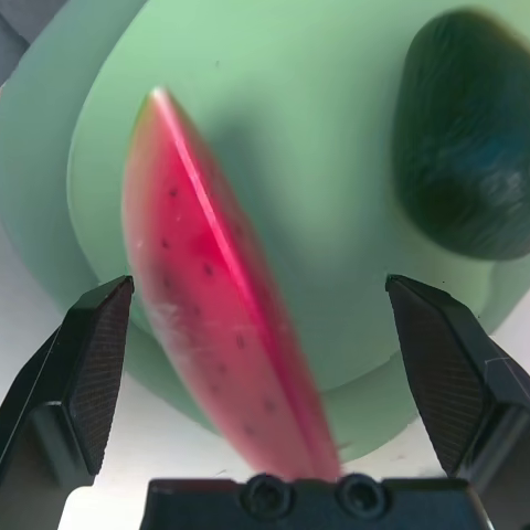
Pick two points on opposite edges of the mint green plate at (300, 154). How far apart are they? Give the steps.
Physical span ≈ 19.3 cm
Opposite edges: (128, 29), (511, 308)
Apparent span = √((511 - 128)² + (308 - 29)²) = 474 px
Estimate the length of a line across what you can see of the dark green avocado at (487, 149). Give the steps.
Physical span ≈ 8.1 cm
Opposite edges: (475, 257), (501, 25)
Apparent span = √((501 - 475)² + (257 - 25)²) = 233 px
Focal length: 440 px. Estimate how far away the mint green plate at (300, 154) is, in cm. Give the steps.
Distance from the camera = focal length · physical span / apparent span = 440 · 19.3 / 474 = 17.9 cm
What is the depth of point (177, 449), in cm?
17.1
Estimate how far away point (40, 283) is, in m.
0.163
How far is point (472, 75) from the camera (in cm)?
14.1
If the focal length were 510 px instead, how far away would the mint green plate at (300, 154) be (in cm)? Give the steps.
Distance from the camera = focal length · physical span / apparent span = 510 · 19.3 / 474 = 20.8 cm
